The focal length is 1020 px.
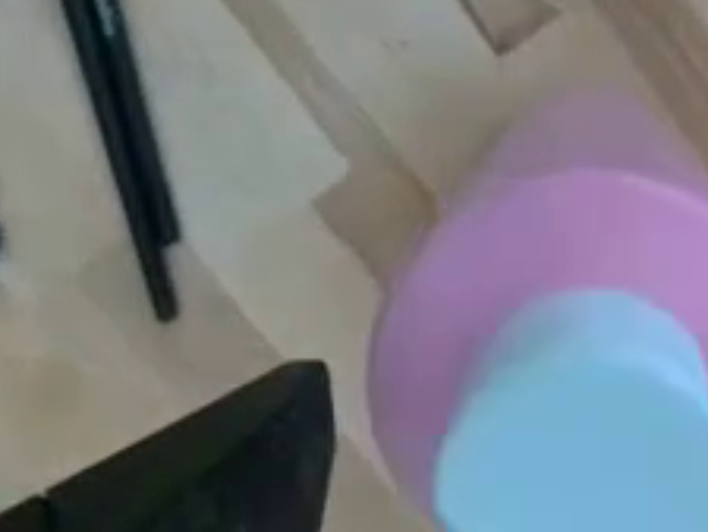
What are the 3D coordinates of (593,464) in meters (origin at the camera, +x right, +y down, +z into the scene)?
(0.020, 0.017, 0.085)

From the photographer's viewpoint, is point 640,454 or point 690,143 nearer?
point 640,454

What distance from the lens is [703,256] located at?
105mm

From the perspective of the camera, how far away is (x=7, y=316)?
0.29 metres

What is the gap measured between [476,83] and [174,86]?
73mm

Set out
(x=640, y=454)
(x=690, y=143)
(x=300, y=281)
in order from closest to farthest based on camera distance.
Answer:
1. (x=640, y=454)
2. (x=690, y=143)
3. (x=300, y=281)

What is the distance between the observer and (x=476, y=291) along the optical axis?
0.358 feet

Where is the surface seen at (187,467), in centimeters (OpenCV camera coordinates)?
(-1.2, 1.5, 8.4)

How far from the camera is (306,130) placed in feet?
0.87

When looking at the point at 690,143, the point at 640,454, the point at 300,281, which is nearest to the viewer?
the point at 640,454

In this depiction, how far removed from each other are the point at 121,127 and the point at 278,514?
0.18 m

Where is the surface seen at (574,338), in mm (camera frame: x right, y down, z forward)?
(19, 6, 87)

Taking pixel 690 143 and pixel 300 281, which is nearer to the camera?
pixel 690 143

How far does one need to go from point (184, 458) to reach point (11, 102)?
0.20 m

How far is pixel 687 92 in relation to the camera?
242 mm

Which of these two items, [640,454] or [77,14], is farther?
[77,14]

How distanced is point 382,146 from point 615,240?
162 mm

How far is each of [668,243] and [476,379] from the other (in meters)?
0.03

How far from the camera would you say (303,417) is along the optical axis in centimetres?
10.0

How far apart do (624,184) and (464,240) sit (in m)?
0.02

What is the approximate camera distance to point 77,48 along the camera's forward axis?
258 millimetres

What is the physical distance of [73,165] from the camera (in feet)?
0.89

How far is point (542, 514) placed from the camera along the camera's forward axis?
0.09 meters
